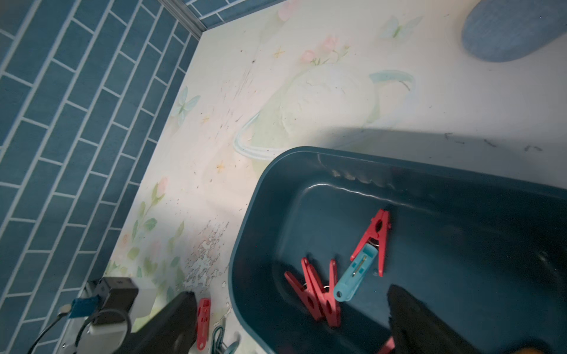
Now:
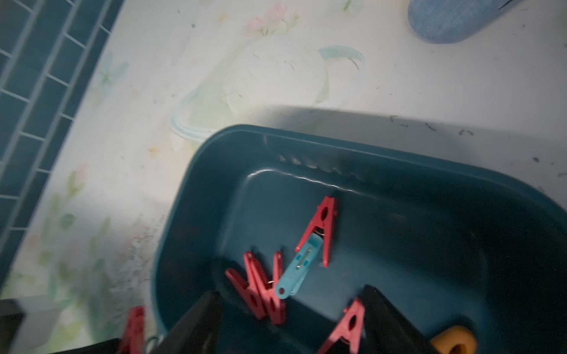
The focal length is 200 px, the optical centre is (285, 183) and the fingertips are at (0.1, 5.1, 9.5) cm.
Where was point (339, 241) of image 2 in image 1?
[394, 252]
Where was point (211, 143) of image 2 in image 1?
[277, 162]
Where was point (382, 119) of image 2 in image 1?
[436, 136]
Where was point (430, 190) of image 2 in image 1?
[491, 206]
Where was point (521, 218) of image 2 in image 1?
out of view
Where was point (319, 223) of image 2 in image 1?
[373, 234]
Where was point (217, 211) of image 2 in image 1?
[277, 220]
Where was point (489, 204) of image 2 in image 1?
[560, 222]
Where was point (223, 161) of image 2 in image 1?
[283, 178]
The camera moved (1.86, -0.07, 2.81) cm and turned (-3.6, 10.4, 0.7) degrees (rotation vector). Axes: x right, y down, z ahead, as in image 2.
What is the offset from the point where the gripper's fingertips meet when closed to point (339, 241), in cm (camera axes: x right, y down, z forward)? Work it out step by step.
Same point in image 1: (394, 252)
Lens distortion: small
Corrected for the turn = (394, 252) rotated by (3.6, -10.4, -0.7) degrees = (350, 233)
Shift in x = 350 - 339 = 11 px
Pixels from centre = 350 - 285 = 65 px
Depth = (focal length × move right - pixels from centre × move ahead) / shift = (200 × 1.86 - 65 × 2.81) / 11 = (372 - 182.65) / 11 = 189.35 / 11 = 17.2 cm
Right of the camera ≈ 4.6 cm
Down from the camera ≈ 4.7 cm
From the fingertips = (right, down, depth) - fingertips = (4.6, 4.7, 17.2) - (0.1, 5.1, 9.5) = (4.5, -0.4, 7.7) cm
Between the fingers? no
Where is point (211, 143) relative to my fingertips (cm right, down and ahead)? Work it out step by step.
Same point in image 1: (277, 162)
Lens distortion: small
Corrected for the turn = (277, 162) rotated by (3.6, -10.4, -0.7) degrees = (239, 149)
Shift in x = 239 - 211 = 28 px
Pixels from centre = 239 - 285 = -46 px
Depth = (focal length × move right - pixels from centre × move ahead) / shift = (200 × 1.86 - (-46) × 2.81) / 28 = (372 - (-129.26)) / 28 = 501.26 / 28 = 17.9 cm
Right of the camera ≈ -6.7 cm
Down from the camera ≈ -3.4 cm
From the fingertips = (right, down, depth) - fingertips = (-6.7, -3.4, 17.9) - (0.1, 5.1, 9.5) = (-6.8, -8.5, 8.4) cm
Between the fingers? no
